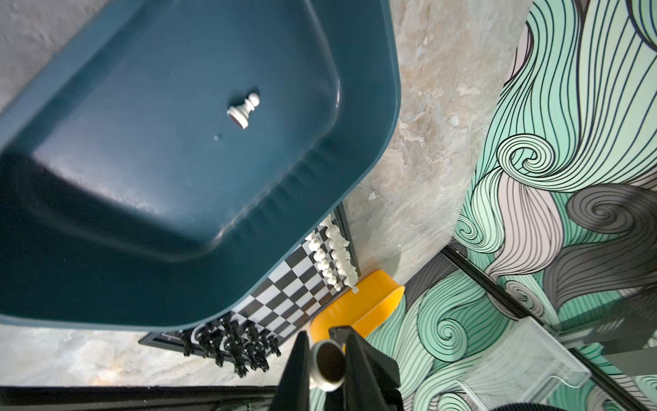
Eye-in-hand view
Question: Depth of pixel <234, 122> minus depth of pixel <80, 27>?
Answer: Pixel <234, 122> is farther by 65 millimeters.

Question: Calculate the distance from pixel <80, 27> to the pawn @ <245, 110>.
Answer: About 86 millimeters.

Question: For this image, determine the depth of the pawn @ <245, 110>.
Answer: Maybe 172 millimeters.

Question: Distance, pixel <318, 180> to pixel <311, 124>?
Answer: I'd say 51 millimeters.

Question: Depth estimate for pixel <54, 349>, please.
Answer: I'd estimate 201 millimeters.

